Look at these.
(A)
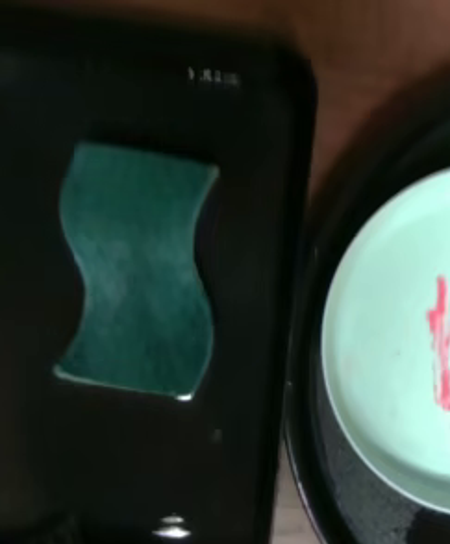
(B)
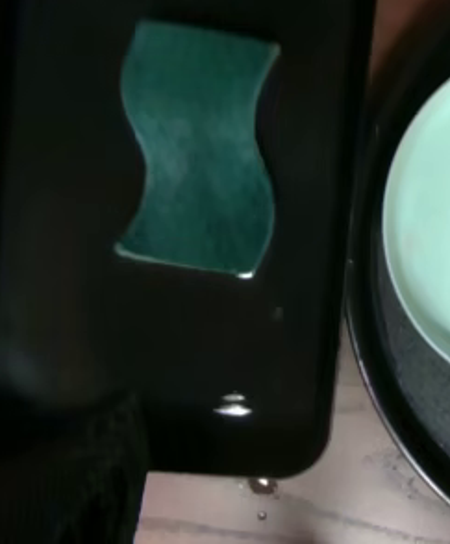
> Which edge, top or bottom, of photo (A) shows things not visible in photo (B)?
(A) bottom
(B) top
B
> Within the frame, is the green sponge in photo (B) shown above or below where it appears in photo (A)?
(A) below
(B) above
B
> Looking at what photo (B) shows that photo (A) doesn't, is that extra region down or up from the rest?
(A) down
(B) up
A
